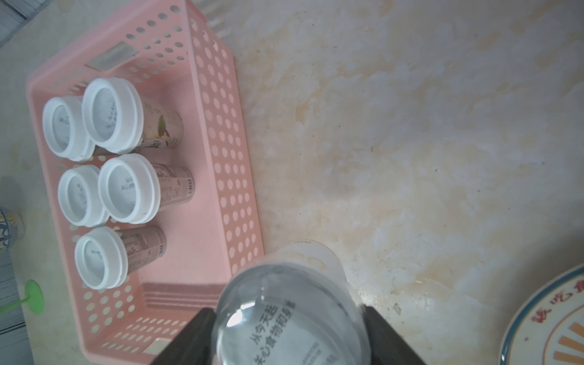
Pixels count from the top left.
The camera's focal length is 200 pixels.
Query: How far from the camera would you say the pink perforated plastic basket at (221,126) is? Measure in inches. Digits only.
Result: 7.6
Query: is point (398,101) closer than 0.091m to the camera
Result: No.
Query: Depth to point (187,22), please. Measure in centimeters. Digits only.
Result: 16.6
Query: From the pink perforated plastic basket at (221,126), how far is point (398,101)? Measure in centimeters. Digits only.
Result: 16.9
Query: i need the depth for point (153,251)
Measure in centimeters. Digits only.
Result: 28.8
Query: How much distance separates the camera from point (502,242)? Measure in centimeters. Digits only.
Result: 17.6
